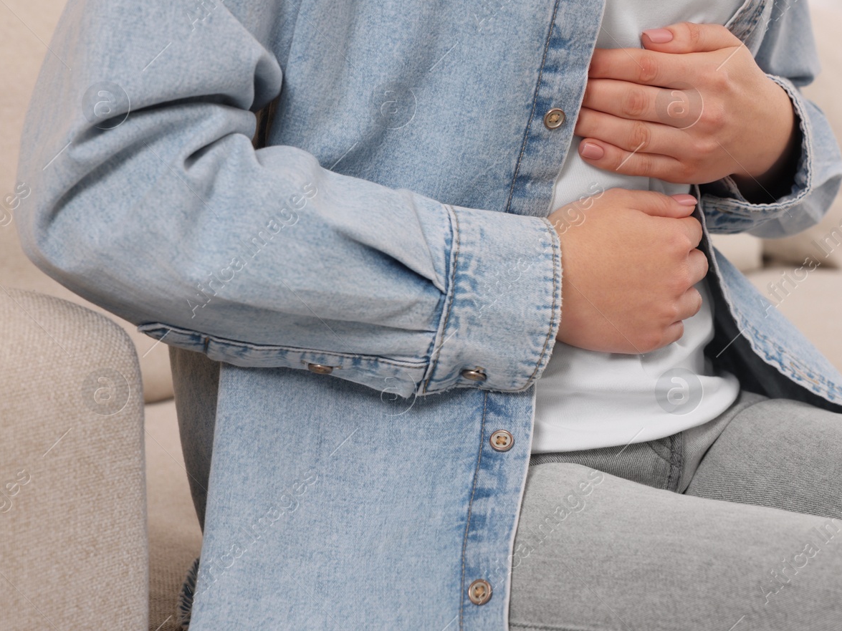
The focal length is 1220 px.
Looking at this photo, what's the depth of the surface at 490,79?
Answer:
749 millimeters
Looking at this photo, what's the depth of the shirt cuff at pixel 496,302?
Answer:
708 millimeters
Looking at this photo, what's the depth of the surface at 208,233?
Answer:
654 millimeters
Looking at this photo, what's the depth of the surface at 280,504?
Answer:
715 millimeters
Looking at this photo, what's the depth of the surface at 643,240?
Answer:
771 millimeters
